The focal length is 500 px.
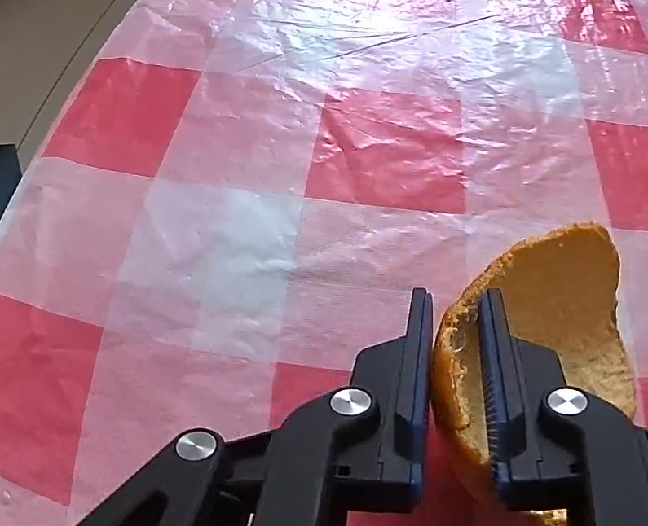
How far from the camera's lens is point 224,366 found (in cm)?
13.9

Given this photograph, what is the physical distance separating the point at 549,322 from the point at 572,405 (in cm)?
4.5

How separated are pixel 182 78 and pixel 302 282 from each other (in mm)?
105

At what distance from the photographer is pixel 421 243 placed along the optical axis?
0.157m

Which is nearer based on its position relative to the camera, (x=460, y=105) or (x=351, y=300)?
(x=351, y=300)

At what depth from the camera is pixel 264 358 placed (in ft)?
0.459

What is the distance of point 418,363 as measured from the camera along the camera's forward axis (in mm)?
93

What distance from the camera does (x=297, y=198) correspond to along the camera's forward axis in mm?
165

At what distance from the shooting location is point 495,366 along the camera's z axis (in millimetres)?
87

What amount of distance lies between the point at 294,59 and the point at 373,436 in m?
0.165

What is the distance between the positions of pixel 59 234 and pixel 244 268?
0.229 ft

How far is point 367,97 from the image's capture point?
187 mm

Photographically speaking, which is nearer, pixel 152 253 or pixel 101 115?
pixel 152 253

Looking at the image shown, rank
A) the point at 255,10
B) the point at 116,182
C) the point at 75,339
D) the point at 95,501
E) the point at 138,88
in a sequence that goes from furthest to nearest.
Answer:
the point at 255,10 → the point at 138,88 → the point at 116,182 → the point at 75,339 → the point at 95,501

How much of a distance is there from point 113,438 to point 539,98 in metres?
0.199

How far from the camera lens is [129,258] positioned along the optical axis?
15.5 centimetres

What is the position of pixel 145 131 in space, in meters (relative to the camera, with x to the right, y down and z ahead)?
(-0.070, -0.046, 0.180)

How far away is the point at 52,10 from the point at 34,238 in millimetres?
1074

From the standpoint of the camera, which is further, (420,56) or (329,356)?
(420,56)

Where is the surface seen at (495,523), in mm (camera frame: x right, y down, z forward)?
(40, 71, 115)

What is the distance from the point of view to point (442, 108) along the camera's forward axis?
0.184m

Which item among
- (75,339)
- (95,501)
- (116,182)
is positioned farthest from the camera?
(116,182)

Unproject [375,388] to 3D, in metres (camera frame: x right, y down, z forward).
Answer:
(0.008, 0.023, 0.088)
